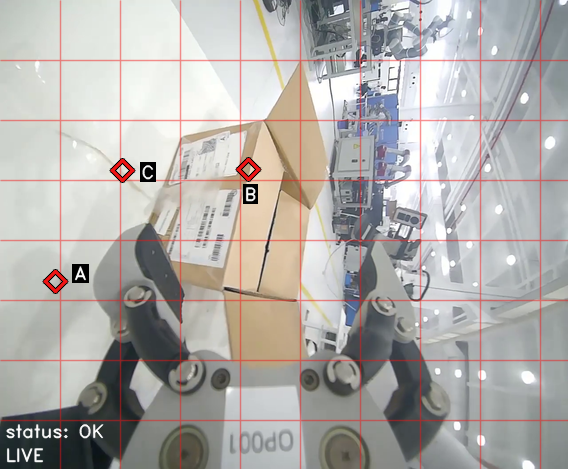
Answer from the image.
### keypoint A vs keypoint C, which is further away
Keypoint C

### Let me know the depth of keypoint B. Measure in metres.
0.274 m

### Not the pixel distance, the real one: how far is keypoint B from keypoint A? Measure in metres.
0.254 m

